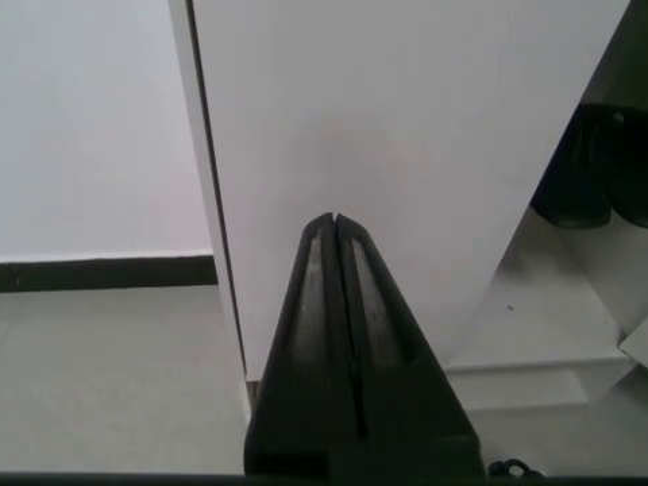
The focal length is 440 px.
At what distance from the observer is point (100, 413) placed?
684 millimetres

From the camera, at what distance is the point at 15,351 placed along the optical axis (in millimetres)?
746

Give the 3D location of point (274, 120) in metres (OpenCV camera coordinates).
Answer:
(-0.034, -0.083, 0.303)

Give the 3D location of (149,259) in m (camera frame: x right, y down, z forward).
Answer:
(-0.326, 0.032, 0.806)

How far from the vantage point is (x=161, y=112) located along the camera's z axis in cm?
61.9

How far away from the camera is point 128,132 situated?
2.084ft

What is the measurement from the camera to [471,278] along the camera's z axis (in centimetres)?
46.2

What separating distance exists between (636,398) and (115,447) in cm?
85.8

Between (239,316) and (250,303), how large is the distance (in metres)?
0.02

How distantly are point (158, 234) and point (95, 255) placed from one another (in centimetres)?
13.5

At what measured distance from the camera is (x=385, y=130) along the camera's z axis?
323 mm

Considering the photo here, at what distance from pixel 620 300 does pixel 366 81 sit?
1.893 ft

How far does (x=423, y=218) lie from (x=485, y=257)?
93mm

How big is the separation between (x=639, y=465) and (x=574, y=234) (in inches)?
14.44

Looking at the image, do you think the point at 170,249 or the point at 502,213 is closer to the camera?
the point at 502,213

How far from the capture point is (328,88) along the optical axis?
29.3cm

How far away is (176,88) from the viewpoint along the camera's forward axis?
1.959 ft

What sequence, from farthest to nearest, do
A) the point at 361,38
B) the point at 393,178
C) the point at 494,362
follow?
1. the point at 494,362
2. the point at 393,178
3. the point at 361,38

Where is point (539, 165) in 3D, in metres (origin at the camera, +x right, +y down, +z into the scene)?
(0.173, -0.062, 0.367)

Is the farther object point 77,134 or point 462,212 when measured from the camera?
point 77,134

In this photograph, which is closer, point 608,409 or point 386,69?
point 386,69

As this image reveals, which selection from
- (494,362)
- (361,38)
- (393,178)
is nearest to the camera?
(361,38)

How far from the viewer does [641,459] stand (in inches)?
27.71
